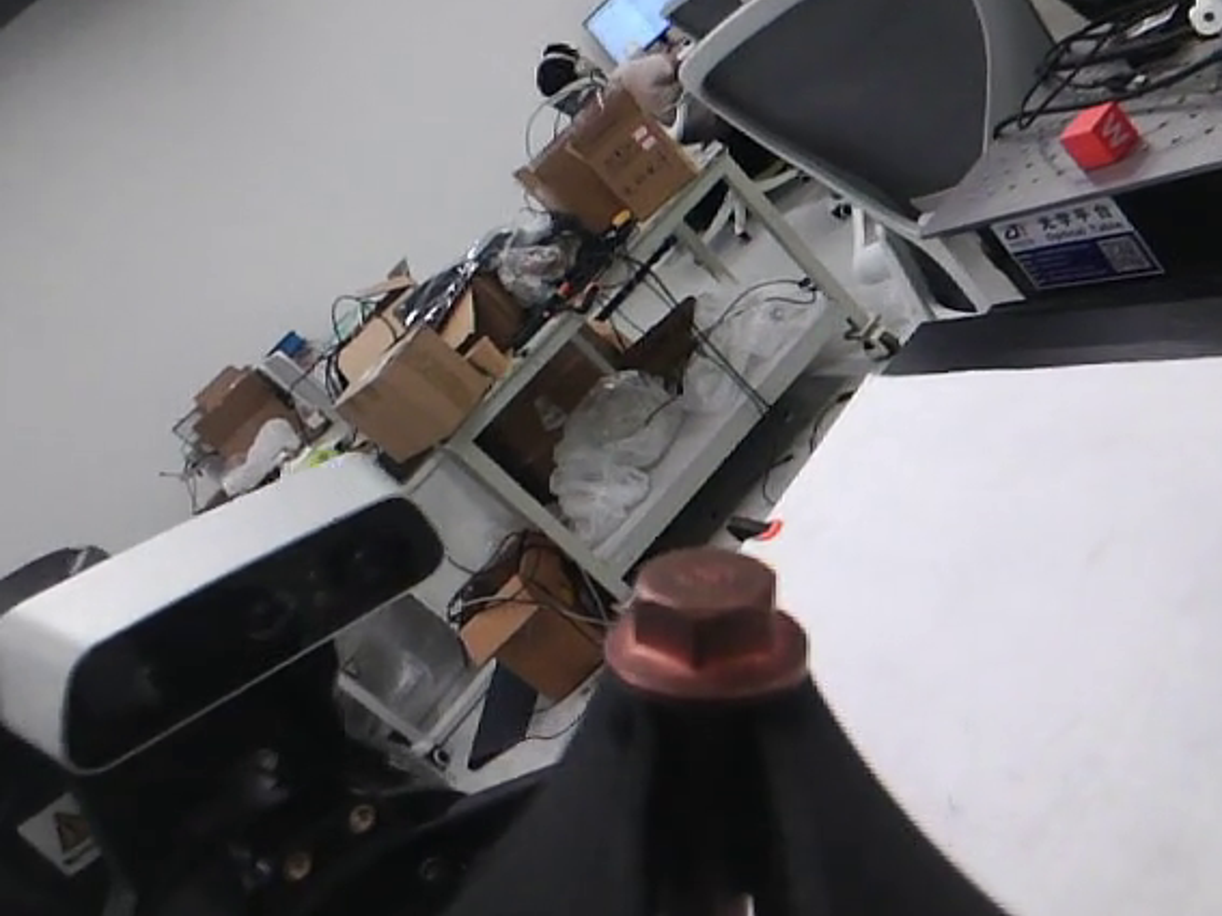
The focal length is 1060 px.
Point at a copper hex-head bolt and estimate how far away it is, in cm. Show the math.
Location: (701, 634)
Edges: (617, 623), (796, 623)
Size in the image = 796 - 617 = 179 px
Physical size ≈ 1.7 cm
Depth = focal length · physical size / size in the image = 1060 · 1.7 / 179 = 10.1 cm
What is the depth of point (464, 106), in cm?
355.5
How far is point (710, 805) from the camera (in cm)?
9.7
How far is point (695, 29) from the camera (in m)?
2.90
